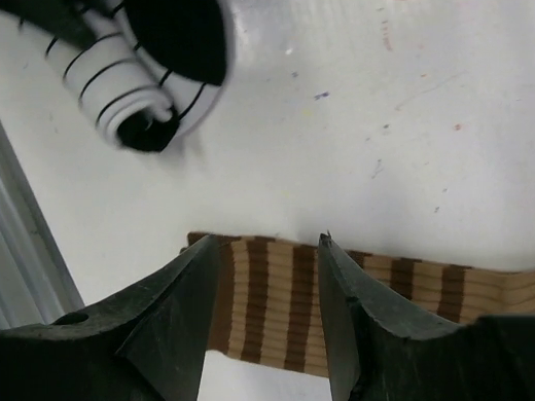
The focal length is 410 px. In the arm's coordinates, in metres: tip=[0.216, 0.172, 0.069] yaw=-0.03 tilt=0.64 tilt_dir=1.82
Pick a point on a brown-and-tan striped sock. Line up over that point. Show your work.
Brown-and-tan striped sock: at (266, 317)
Going straight down, the gripper lands at: (296, 202)
Gap right in the image ≈ -0.014 m
Gap up in the image ≈ -0.062 m
Image right, in the arm's axes = (cos(yaw), sin(yaw)) = (cos(-0.03), sin(-0.03)) = (1.000, -0.030)
Image up, in the arm's axes = (-sin(yaw), cos(yaw)) = (0.030, 1.000)
Move = gap right · image right + gap up · image up = -0.014 · (1.000, -0.030) + (-0.062) · (0.030, 1.000) = (-0.016, -0.062) m
Goal = tip + move = (0.216, 0.172) + (-0.016, -0.062) = (0.200, 0.110) m
Length of the move = √((-0.016)² + (-0.062)²) = 0.064 m
Lined up before the move (within 0.02 m)? 0.064 ≥ 0.02, so no
